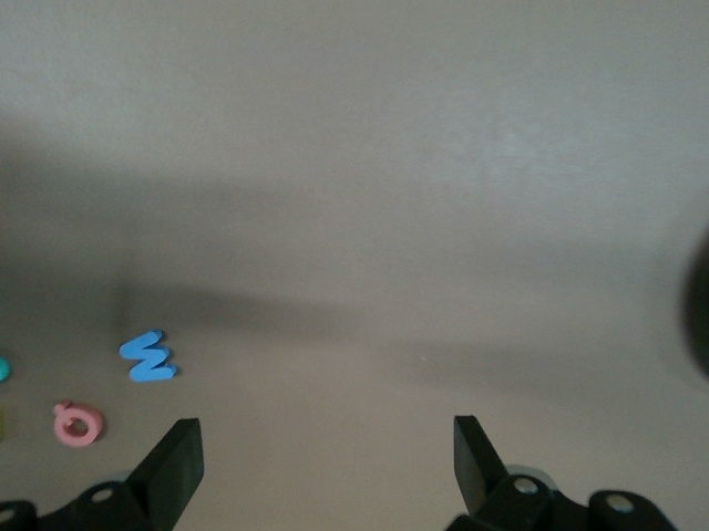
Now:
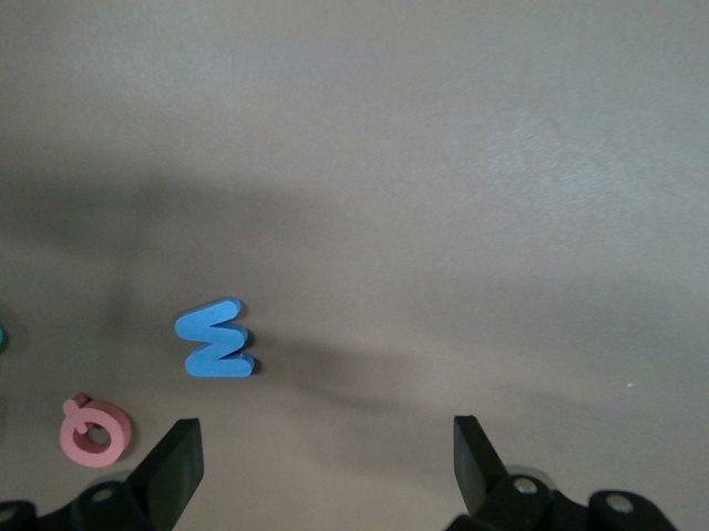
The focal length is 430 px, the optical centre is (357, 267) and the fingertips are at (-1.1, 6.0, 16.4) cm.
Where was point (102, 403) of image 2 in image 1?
[80, 404]
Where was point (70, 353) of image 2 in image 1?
[54, 374]
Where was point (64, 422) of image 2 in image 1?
[56, 419]
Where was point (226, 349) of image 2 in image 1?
[154, 362]
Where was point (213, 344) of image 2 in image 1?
[146, 360]
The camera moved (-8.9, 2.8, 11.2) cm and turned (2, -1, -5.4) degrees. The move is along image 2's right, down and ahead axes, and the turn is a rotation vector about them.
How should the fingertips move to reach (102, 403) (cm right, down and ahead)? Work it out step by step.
Match in image 1: (80, 404)
Lens distortion: small, but there's too little parallax to triangulate reliably
Estimated depth ≈ 21.6 cm
Right of the camera = (x - centre x) * depth / focal length = (102 - 357) * 21.6 / 430 = -12.8 cm
Down from the camera = (y - centre y) * depth / focal length = (403 - 267) * 21.6 / 430 = 6.8 cm
Offset = (right, down, depth) - fingertips = (-12.8, 6.8, 21.6) - (-1.1, 6.0, 16.4) = (-11.7, 0.8, 5.2) cm
Between the fingers? no
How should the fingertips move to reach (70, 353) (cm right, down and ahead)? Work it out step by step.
Match in image 1: (54, 374)
Lens distortion: small, but there's too little parallax to triangulate reliably
Estimated depth ≈ 21.2 cm
Right of the camera ≈ -14.3 cm
Down from the camera ≈ 4.3 cm
Offset = (right, down, depth) - fingertips = (-14.3, 4.3, 21.2) - (-1.1, 6.0, 16.4) = (-13.2, -1.7, 4.8) cm
Between the fingers? no
